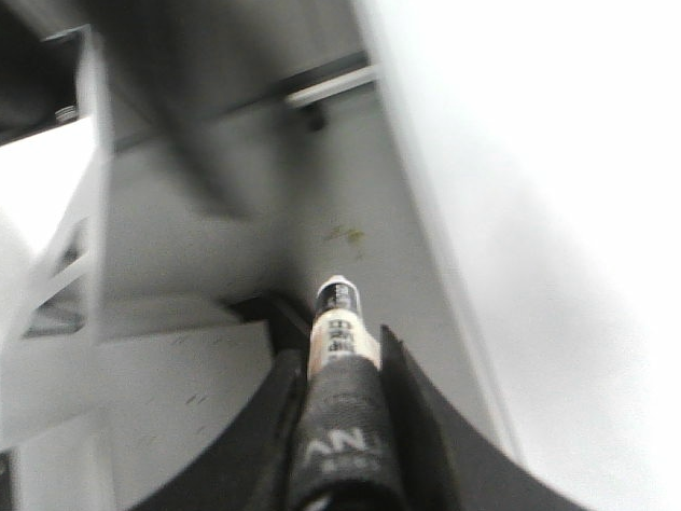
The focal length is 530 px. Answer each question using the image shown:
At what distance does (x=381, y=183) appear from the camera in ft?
3.91

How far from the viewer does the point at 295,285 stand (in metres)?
1.16

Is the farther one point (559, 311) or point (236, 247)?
point (236, 247)

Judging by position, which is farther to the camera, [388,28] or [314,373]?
[388,28]

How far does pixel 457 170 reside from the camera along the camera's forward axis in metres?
0.40

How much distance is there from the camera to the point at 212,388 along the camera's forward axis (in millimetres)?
725

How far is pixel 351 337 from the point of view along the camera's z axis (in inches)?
4.63

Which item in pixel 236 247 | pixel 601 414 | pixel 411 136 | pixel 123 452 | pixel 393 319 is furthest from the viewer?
pixel 236 247

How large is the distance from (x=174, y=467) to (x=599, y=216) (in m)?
0.53

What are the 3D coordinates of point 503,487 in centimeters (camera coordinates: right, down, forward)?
(1.9, 2.8, 6.4)

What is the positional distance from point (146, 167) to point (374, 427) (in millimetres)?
1330

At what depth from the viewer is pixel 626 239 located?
0.925 ft

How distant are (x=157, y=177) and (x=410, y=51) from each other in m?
0.99

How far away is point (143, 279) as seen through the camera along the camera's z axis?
48.22 inches

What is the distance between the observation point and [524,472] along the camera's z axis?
68mm

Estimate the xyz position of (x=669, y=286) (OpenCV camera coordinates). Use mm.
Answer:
(162, 15, 265)

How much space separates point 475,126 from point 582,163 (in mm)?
92

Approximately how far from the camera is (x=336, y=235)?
1179mm

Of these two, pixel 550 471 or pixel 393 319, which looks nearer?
pixel 550 471

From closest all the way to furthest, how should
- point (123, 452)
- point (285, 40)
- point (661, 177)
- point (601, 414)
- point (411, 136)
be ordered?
1. point (661, 177)
2. point (601, 414)
3. point (411, 136)
4. point (123, 452)
5. point (285, 40)

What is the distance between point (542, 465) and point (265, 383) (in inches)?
12.74

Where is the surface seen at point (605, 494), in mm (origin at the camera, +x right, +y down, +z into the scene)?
(155, 140, 318)

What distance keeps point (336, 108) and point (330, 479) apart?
1249 millimetres
